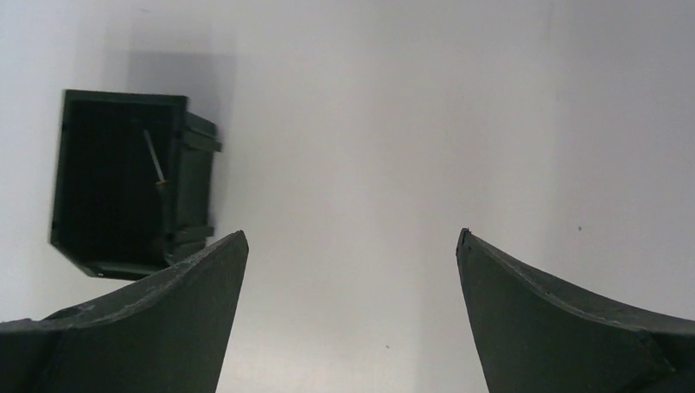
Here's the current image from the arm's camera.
### depth from camera for the spot at x=154, y=155
The depth is 15.9 inches.

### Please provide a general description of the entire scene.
The photo shows a plain, pale surface with a dark, open-topped bin on the left, inside which a thin, slender item is visible. Two dark gripper fingers extend into view from the lower corners. The remainder of the surface is largely empty, apart from a few tiny dark specks and some soft shadows.

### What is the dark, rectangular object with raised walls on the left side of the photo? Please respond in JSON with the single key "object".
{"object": "bin"}

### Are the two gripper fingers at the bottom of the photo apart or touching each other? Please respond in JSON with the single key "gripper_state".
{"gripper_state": "apart"}

